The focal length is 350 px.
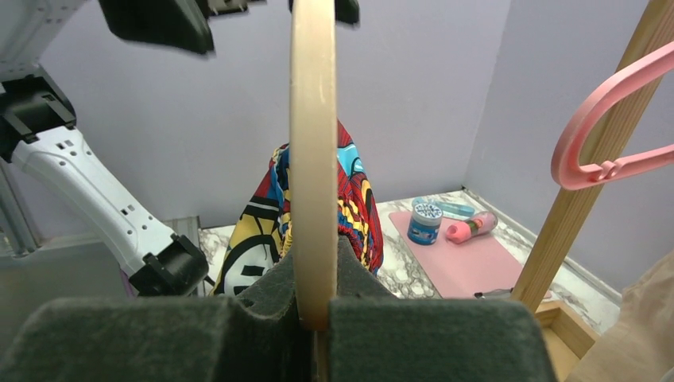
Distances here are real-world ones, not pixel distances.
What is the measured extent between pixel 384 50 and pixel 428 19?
0.12 metres

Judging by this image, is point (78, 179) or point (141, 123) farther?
point (141, 123)

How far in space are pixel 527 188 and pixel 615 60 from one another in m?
0.32

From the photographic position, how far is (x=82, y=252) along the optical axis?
25.17 inches

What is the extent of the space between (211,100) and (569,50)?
0.73 meters

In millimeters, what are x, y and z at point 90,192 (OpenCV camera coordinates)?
(-297, -1, 407)

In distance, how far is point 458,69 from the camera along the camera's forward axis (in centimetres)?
83.4

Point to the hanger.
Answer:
(312, 159)

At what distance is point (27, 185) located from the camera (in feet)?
1.98

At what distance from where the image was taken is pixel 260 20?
62.3cm

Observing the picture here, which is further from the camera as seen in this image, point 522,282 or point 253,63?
point 253,63

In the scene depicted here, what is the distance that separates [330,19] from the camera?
7.0 cm

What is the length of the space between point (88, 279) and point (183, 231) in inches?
7.23

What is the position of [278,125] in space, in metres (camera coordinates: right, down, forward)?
(-0.128, -0.143, 0.732)

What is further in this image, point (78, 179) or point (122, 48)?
point (122, 48)

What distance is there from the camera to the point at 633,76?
0.19 meters

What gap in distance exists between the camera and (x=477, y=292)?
631 mm

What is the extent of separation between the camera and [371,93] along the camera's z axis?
778 millimetres
